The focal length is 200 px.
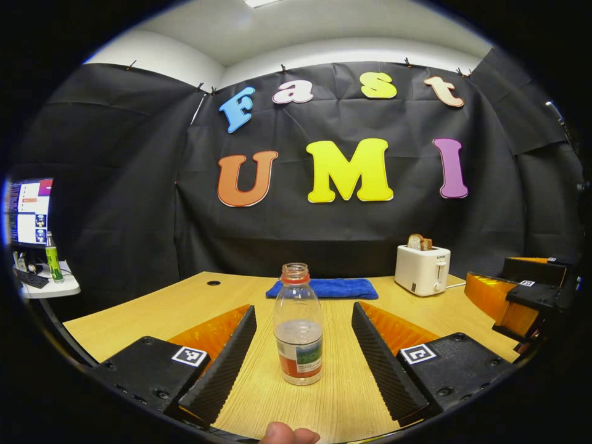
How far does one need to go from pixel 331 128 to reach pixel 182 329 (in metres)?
0.93

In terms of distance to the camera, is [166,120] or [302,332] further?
[166,120]

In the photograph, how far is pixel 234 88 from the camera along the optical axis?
0.93m

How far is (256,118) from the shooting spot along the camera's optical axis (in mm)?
848

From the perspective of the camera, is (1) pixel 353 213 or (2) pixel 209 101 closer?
(1) pixel 353 213

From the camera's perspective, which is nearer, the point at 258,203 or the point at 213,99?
the point at 258,203

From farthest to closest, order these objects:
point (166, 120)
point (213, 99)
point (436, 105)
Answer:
point (213, 99)
point (166, 120)
point (436, 105)

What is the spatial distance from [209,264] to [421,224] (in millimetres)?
913

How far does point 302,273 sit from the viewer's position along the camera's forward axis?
184 millimetres

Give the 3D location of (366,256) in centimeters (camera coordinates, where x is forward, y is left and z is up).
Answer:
(68.2, -26.2, -14.8)

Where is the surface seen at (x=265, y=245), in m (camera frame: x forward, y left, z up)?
(0.753, 0.120, -0.105)

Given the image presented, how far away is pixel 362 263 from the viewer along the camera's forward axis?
0.69m

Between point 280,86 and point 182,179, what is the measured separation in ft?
2.55

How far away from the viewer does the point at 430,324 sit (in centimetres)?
29.6

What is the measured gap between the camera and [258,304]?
486 millimetres

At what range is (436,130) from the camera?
0.59 meters

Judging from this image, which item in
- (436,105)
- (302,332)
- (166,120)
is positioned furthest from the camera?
(166,120)

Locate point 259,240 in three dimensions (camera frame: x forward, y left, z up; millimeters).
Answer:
(755, 142, -81)

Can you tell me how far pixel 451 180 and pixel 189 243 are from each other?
1.16 m

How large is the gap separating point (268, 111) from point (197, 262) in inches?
35.61

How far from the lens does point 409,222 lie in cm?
63.2

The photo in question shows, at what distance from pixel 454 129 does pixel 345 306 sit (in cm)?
92.4

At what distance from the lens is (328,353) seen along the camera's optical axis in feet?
0.87
